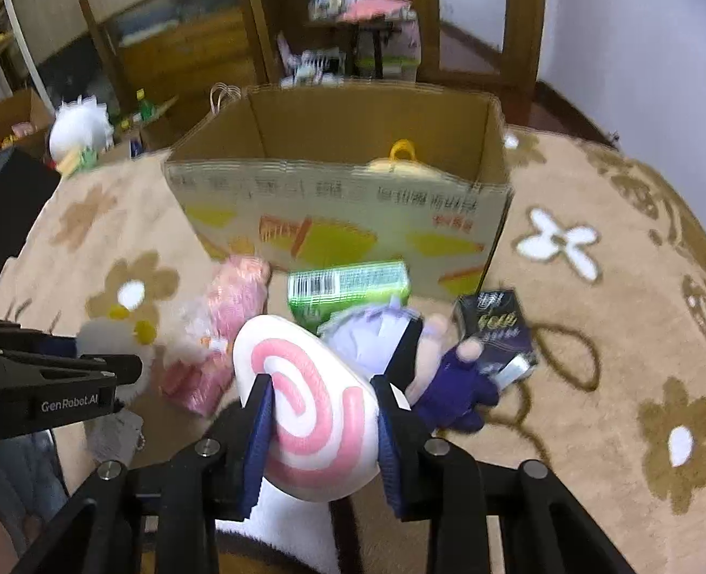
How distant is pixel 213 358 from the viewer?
0.710ft

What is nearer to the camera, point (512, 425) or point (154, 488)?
point (154, 488)

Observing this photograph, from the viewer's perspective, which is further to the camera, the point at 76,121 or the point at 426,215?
the point at 76,121

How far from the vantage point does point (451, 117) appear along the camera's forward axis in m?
0.26

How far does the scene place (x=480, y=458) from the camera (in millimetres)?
181

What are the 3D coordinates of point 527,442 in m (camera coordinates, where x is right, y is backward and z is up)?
(0.118, -0.181, -0.100)

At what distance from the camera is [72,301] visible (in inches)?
11.00

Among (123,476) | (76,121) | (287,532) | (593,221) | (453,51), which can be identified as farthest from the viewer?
(453,51)

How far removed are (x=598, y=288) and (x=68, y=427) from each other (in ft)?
1.60

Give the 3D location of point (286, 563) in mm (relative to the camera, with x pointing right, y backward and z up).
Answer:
(-36, -149, -168)

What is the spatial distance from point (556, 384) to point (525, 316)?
0.190 feet

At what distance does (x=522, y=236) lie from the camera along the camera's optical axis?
283 millimetres

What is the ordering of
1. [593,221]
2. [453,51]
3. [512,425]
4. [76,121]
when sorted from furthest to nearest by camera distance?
[453,51] > [76,121] > [593,221] > [512,425]

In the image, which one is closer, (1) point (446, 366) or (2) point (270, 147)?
(1) point (446, 366)

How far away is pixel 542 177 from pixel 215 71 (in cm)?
138.1

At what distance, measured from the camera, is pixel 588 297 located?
23.4cm

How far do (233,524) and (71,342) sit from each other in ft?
0.52

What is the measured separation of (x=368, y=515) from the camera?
0.17m

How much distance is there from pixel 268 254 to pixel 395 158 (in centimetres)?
15.1

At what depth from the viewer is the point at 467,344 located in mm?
178

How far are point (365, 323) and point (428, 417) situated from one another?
0.07 meters

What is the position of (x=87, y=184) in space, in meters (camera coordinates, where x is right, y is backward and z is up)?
(-0.469, -0.438, 0.191)

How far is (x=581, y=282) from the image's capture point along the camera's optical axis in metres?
0.24
